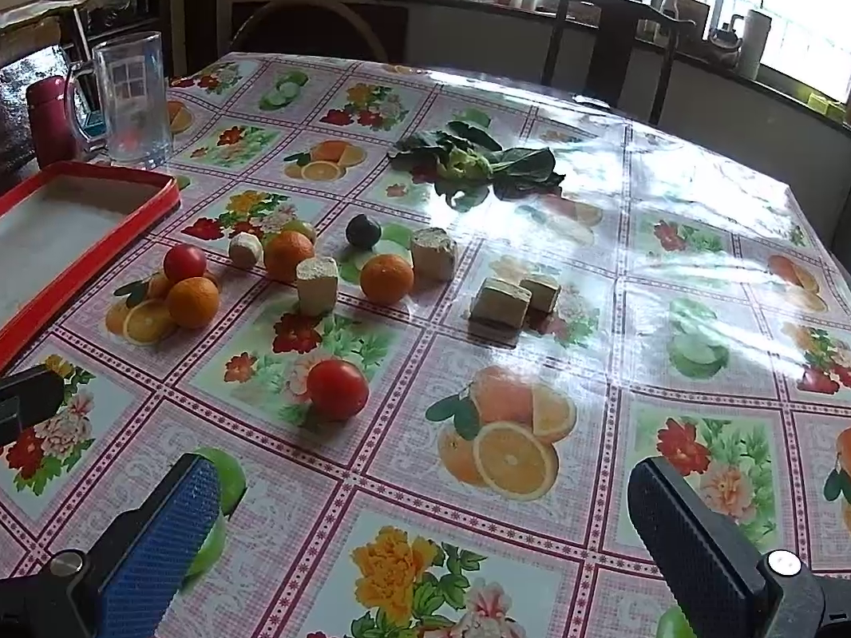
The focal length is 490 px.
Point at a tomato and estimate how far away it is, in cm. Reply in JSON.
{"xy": [338, 390], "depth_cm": 24.5}
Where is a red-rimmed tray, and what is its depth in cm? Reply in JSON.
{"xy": [9, 247], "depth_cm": 34.4}
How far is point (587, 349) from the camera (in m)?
0.317
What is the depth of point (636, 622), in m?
0.180
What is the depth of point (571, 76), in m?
1.397
